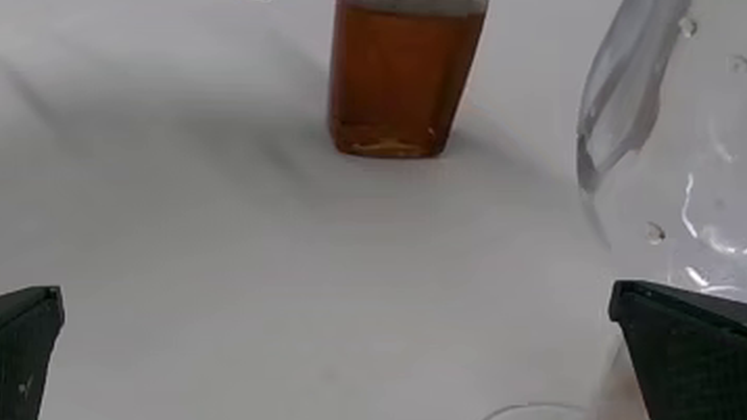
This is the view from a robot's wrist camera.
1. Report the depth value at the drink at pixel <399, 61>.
Roughly 34.6 cm.
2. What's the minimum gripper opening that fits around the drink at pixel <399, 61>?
About 5.9 cm across.
